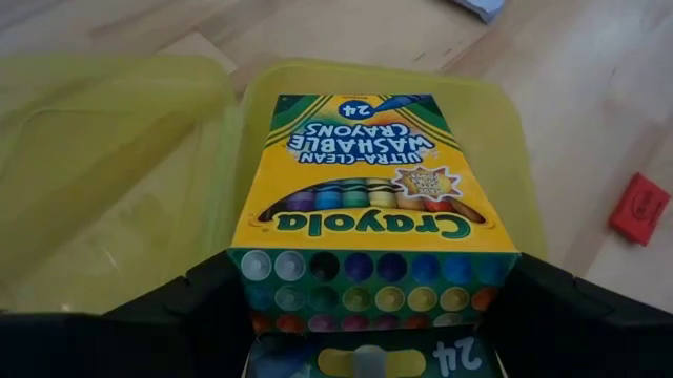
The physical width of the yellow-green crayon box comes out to 67mm.
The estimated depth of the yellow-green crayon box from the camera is 79mm.
